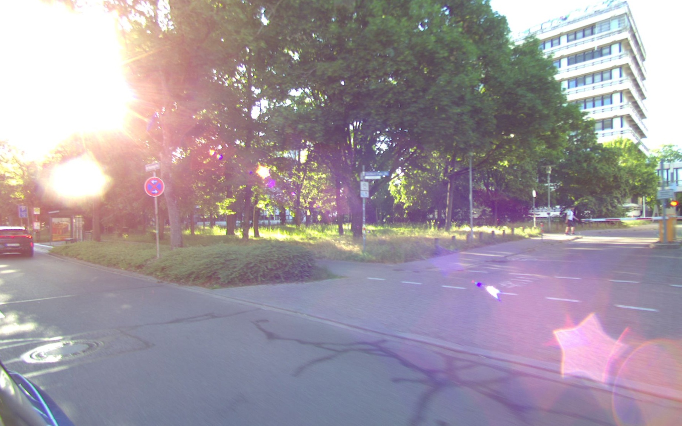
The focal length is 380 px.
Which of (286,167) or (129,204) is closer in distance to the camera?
(286,167)

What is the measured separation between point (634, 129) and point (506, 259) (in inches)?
3186

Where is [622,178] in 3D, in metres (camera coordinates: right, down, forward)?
(23.97, -2.84, 31.99)

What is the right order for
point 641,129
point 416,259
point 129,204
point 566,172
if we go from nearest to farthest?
point 416,259 → point 129,204 → point 566,172 → point 641,129

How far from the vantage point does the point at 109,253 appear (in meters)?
15.0

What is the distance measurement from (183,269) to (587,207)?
38.5 m

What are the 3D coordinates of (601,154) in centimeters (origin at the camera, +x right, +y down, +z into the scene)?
(2263, -498, 3266)

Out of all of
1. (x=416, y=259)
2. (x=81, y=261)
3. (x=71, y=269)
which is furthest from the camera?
(x=81, y=261)

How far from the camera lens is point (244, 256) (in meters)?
9.34

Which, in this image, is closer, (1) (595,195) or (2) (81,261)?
(2) (81,261)

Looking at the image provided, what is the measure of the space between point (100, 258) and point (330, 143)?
9.81 metres

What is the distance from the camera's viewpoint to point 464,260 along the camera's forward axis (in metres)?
11.7

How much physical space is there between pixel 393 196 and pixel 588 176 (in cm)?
1732

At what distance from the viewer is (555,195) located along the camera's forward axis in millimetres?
32038

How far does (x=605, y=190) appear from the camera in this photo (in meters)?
32.4

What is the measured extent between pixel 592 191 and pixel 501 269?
30.8 metres

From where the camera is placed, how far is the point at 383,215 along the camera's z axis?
46011mm

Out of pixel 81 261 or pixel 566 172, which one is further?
pixel 566 172

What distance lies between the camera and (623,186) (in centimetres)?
3174

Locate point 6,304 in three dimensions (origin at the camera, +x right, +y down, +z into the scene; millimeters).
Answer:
(-6680, 1784, 7527)

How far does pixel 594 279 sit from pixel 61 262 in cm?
2149

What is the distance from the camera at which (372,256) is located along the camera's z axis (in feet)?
40.9

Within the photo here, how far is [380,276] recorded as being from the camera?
943 centimetres
